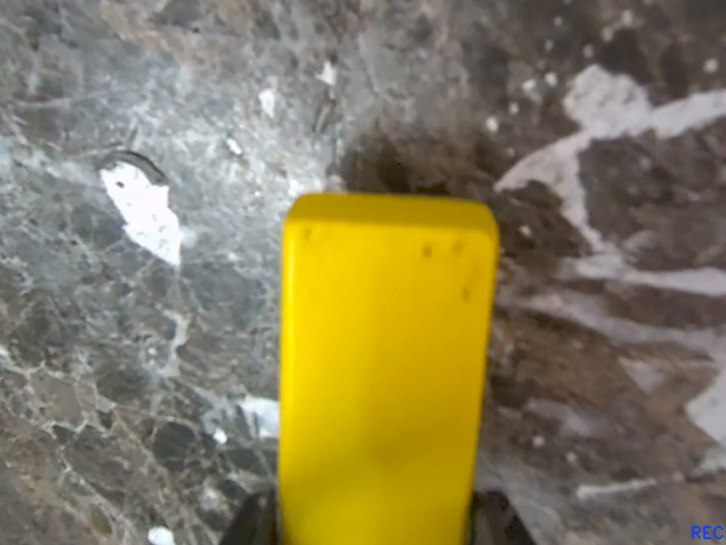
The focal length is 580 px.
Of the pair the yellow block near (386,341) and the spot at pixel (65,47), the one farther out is the spot at pixel (65,47).
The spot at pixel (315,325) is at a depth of 0.081 m.
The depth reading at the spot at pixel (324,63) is 0.091 m.
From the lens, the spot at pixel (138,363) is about 0.127 m away.
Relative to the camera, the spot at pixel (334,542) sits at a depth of 0.093 m.
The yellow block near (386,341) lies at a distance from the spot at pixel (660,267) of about 0.046 m.
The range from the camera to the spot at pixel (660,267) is 0.091 m.
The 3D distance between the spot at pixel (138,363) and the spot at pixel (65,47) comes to 0.061 m.
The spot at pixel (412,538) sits 0.091 m from the camera.
